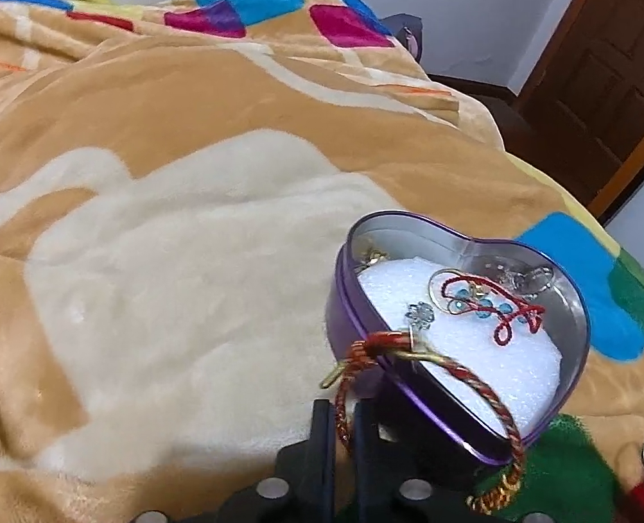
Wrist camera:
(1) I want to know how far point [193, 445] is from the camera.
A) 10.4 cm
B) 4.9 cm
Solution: A
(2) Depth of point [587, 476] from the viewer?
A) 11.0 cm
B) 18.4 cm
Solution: A
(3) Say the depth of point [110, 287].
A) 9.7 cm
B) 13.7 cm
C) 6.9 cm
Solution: B
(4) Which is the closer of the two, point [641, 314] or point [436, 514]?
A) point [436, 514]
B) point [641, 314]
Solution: A
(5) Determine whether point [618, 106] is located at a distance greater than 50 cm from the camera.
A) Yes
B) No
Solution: A
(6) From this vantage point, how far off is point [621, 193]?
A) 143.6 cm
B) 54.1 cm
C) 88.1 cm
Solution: C
